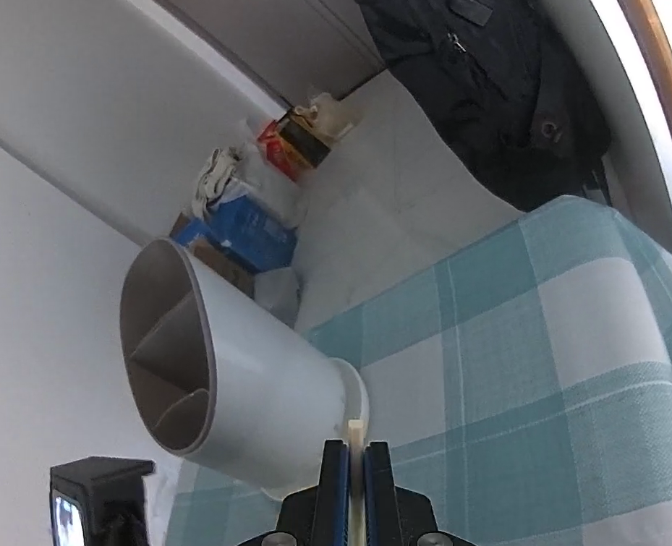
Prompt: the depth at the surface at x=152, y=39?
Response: Around 202.1 centimetres

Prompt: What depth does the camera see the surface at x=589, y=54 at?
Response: Around 27.8 centimetres

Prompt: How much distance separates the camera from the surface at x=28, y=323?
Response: Around 101.5 centimetres

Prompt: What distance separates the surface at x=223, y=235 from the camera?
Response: Around 139.9 centimetres

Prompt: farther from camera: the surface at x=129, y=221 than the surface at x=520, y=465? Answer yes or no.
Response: Yes

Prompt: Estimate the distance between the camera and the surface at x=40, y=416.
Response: Around 93.0 centimetres

